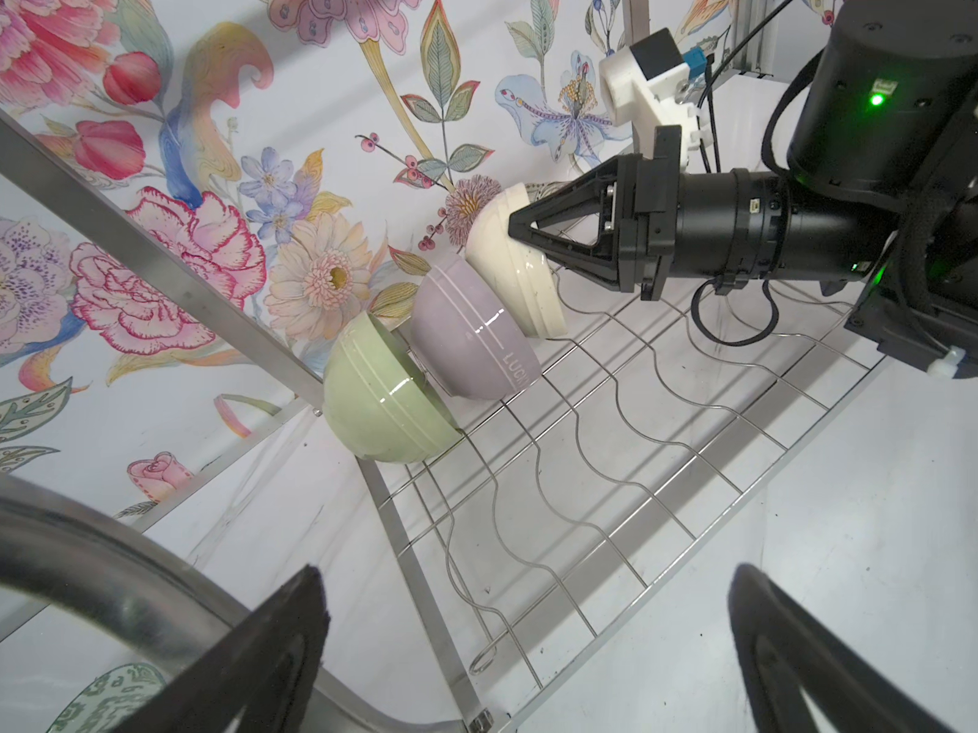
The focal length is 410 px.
How much more forward travel do the fingers need to be level with the lavender bowl located at (x=470, y=344)? I need it in millimeters. Roughly is fine. Tell me briefly.
187 mm ahead.
How far apart are the fingertips and the dish rack located at (x=589, y=477)? I need it in millimeters. Roughly is fine. Tell me briefly.
The gap is 233 mm.
How far are the tips of the gripper jaws from the green bowl located at (x=389, y=418)? I need it in millimeters. Roughly is fine. Tell me briefly.
roughly 190 mm
Work out how far left or right the lavender bowl located at (x=470, y=344) is from the claw. I need it in millimeters. Roughly is fine. Tell me briefly.
That's 35 mm left.
